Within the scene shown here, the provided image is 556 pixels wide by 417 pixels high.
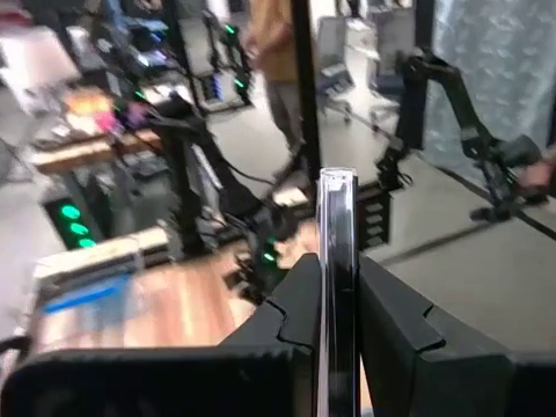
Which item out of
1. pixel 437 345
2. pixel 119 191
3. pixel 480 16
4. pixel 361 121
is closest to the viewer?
pixel 437 345

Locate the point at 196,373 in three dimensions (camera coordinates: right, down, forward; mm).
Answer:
(-7, 15, 35)

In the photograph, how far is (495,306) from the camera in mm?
1866

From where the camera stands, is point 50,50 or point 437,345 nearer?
point 437,345

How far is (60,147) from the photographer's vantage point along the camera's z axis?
6.068 feet

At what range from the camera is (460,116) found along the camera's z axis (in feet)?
2.942

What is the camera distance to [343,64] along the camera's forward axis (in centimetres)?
373.5

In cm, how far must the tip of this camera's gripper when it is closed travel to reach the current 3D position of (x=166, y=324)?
79.2

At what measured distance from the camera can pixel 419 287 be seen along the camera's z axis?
2054 millimetres

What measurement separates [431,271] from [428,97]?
1.532 m

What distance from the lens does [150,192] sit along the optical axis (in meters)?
3.035

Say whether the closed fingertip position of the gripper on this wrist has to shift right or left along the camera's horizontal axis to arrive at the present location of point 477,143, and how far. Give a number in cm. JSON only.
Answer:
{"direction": "right", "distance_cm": 48.3}

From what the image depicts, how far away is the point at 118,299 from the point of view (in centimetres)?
90.8

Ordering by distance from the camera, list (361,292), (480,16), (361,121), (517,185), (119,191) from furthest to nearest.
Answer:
1. (361,121)
2. (119,191)
3. (480,16)
4. (517,185)
5. (361,292)

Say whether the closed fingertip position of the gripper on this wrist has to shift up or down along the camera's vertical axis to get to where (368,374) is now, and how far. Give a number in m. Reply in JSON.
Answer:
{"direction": "down", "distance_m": 0.020}

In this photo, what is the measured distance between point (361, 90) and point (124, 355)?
4.330 metres

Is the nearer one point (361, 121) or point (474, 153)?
point (474, 153)

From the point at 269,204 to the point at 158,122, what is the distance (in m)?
0.271

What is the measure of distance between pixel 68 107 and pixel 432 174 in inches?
103.37

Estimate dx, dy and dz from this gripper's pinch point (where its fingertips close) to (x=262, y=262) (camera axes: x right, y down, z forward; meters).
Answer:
(-0.048, 0.084, 0.620)

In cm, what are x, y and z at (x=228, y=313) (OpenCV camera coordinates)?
(-10.5, 22.8, 82.4)

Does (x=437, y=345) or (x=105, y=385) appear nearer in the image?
(x=105, y=385)

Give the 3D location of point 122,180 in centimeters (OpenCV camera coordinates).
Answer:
(-115.6, -21.2, 291.2)

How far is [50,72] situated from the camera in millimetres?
1866

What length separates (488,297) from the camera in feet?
6.309

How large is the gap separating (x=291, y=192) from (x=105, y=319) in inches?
24.05

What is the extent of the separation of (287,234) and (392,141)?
0.527 m
